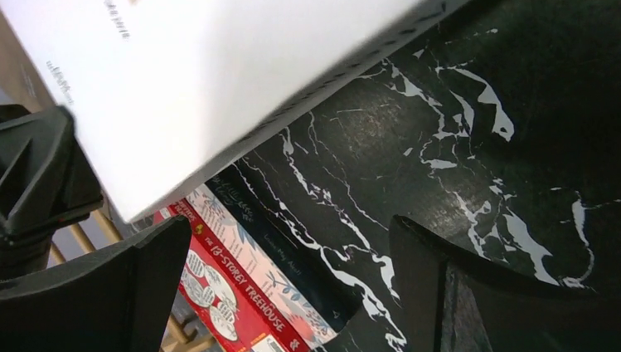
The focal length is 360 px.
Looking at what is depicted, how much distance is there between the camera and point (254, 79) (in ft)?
0.391

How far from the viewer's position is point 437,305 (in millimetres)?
95

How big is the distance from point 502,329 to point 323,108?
0.149 metres

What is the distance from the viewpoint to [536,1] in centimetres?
11.4

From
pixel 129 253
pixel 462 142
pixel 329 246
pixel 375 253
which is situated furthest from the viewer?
pixel 329 246

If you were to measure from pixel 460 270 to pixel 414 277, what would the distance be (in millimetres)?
31

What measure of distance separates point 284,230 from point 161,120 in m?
0.159

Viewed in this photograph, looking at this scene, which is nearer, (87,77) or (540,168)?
(540,168)

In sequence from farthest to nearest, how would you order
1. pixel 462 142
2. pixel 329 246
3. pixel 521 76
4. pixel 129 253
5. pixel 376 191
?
1. pixel 329 246
2. pixel 376 191
3. pixel 462 142
4. pixel 521 76
5. pixel 129 253

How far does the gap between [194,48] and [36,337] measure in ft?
0.326

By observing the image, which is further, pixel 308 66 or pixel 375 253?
pixel 375 253

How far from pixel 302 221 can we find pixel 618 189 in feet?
0.596

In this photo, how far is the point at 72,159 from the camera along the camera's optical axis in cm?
20.5

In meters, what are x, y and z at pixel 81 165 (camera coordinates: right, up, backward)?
(-0.138, 0.006, -0.213)

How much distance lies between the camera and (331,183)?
0.223m

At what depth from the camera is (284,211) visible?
274 millimetres

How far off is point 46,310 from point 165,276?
2.24 inches

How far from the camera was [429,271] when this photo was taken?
0.100m

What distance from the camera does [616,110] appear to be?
0.113 metres

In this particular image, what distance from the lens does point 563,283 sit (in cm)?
15.1

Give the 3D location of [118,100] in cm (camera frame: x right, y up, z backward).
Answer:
(-8.7, 3.4, -16.1)

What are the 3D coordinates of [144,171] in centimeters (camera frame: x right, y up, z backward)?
(-7.8, 0.2, -16.8)

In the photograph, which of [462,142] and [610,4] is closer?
[610,4]
